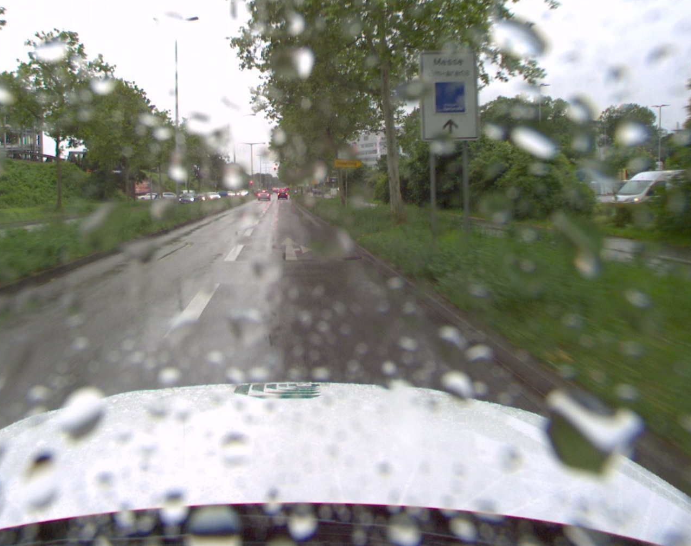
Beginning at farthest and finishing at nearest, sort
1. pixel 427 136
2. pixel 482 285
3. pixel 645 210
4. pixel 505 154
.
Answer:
1. pixel 505 154
2. pixel 645 210
3. pixel 427 136
4. pixel 482 285

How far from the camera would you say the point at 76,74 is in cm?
2728

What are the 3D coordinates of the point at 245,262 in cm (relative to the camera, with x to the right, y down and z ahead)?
(-215, -22, 1084)

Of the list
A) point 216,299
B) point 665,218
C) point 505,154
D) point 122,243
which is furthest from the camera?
point 505,154

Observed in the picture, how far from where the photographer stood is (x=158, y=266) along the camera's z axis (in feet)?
33.2

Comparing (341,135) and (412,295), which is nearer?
(412,295)

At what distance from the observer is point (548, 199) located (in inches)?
873

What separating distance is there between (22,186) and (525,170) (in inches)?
2046

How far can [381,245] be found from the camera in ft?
36.3

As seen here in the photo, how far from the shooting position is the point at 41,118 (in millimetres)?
26827

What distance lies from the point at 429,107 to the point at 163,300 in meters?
6.14

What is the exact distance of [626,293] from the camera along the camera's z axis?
6.78 meters

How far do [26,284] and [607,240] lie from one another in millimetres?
14200

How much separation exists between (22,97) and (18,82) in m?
0.86

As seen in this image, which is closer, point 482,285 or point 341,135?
point 482,285

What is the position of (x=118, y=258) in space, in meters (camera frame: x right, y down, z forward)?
(-5.20, -0.29, 11.41)

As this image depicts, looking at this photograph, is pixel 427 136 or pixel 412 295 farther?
pixel 427 136

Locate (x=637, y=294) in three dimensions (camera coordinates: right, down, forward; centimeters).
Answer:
(327, 18, 669)

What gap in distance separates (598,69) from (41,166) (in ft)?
233

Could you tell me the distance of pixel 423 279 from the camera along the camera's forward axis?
8.04 m

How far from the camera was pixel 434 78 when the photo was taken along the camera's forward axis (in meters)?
9.90

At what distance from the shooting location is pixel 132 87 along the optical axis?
138 feet

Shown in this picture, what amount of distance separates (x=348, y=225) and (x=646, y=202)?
8.54 metres
